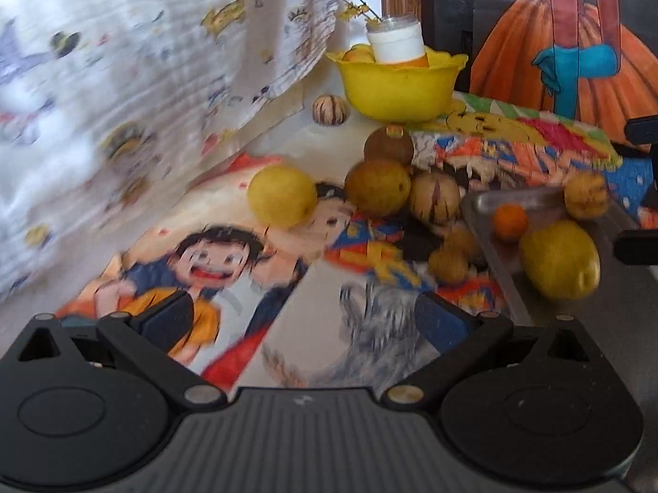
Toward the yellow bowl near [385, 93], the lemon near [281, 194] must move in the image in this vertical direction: up.
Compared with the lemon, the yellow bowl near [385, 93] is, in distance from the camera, farther.
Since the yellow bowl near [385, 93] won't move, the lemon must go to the right in the image to meet it.
